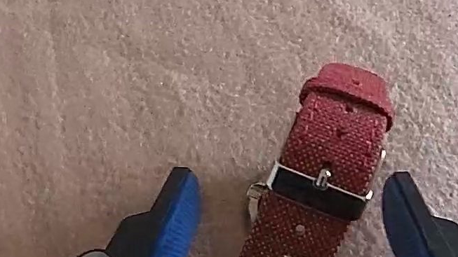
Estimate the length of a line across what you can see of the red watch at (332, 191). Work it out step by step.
Physical size ≈ 1.9 cm
Edge pixels: (275, 162), (364, 208)
Apparent size = sqrt((364 - 275)^2 + (208 - 162)^2) = 100 px
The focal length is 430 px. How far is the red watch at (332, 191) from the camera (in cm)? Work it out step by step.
Depth = focal length * physical size / apparent size = 430 * 1.9 / 100 = 8.2 cm
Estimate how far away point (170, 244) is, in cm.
8.9
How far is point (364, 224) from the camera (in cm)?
12.7
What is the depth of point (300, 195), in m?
0.080
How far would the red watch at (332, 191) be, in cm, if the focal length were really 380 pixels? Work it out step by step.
Depth = focal length * physical size / apparent size = 380 * 1.9 / 100 = 7.2 cm
